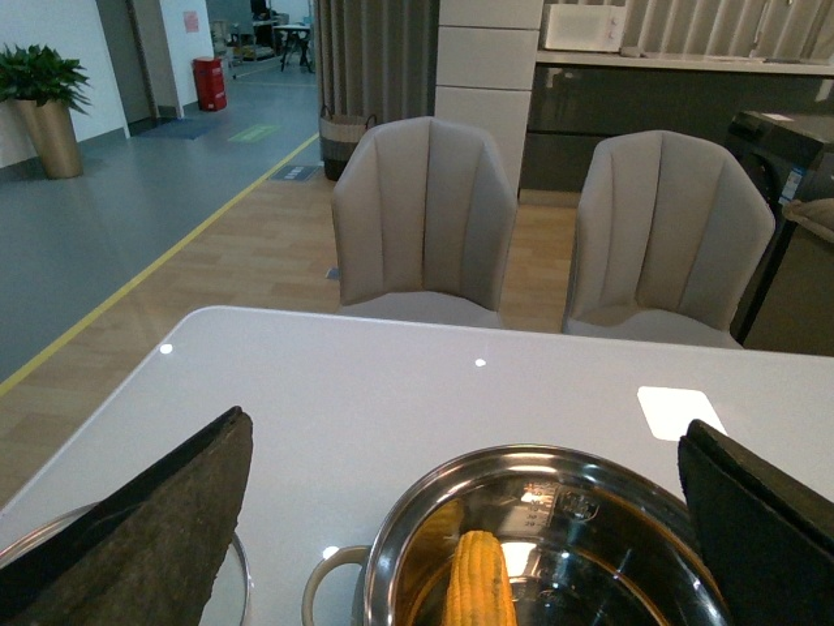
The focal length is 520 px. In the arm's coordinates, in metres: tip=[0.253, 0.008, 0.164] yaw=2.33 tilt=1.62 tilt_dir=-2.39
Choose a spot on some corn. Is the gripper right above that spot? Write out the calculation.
Corn: at (478, 588)
Spot straight below the gripper: below the image
Error right in the image: about 0.041 m
Error up in the image: about 0.142 m
Image right, in the arm's axes = (cos(yaw), sin(yaw)) = (cos(2.33), sin(2.33)) = (-0.688, 0.725)
Image up, in the arm's axes = (-sin(yaw), cos(yaw)) = (-0.725, -0.688)
Move = error right * image right + error up * image up = 0.041 * (-0.688, 0.725) + 0.142 * (-0.725, -0.688) = (-0.131, -0.068) m
Target = tip + move = (0.253, 0.008) + (-0.131, -0.068) = (0.122, -0.060) m
Distance to move = sqrt((-0.131)^2 + (-0.068)^2) = 0.148 m
Lined up (within 0.02 m)? 0.148 >= 0.02, so no
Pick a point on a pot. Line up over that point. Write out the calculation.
Pot: at (405, 549)
Spot straight below the gripper: below the image
Error right in the image: about -0.008 m
Error up in the image: about 0.147 m
Image right, in the arm's axes = (cos(yaw), sin(yaw)) = (cos(2.33), sin(2.33)) = (-0.688, 0.725)
Image up, in the arm's axes = (-sin(yaw), cos(yaw)) = (-0.725, -0.688)
Move = error right * image right + error up * image up = -0.008 * (-0.688, 0.725) + 0.147 * (-0.725, -0.688) = (-0.101, -0.107) m
Target = tip + move = (0.253, 0.008) + (-0.101, -0.107) = (0.152, -0.099) m
Distance to move = sqrt((-0.101)^2 + (-0.107)^2) = 0.147 m
Lined up before the move (within 0.02 m)? 0.147 >= 0.02, so no
